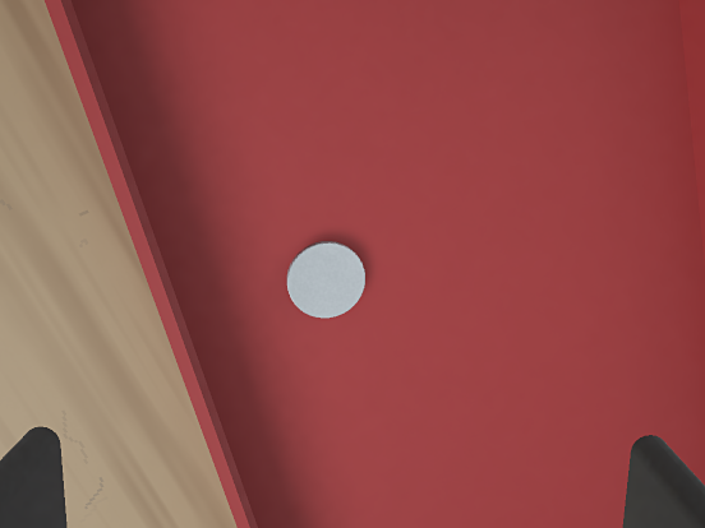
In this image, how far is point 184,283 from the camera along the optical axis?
0.585 ft

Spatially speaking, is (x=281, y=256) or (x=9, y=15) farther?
(x=281, y=256)

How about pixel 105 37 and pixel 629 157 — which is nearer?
pixel 105 37

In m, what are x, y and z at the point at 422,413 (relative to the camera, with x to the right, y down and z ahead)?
(0.019, 0.040, 0.201)

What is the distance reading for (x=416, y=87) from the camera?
0.577 feet

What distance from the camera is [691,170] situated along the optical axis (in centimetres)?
19.6

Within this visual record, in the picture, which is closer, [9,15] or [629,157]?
[9,15]

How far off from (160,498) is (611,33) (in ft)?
0.533

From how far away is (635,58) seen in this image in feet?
0.604

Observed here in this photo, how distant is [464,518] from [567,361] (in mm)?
54

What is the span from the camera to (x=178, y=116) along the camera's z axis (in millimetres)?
168

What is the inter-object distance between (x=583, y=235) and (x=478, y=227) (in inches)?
1.13

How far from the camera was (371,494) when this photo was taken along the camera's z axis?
8.05 inches

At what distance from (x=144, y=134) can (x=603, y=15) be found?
0.111 metres

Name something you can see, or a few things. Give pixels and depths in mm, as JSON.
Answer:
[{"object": "tray", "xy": [473, 231], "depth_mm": 189}, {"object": "coin", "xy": [326, 279], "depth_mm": 183}]

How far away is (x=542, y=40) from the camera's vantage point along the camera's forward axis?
17.9 cm

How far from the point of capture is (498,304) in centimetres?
19.6

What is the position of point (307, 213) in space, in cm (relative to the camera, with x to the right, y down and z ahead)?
(-1.1, -1.2, 17.9)
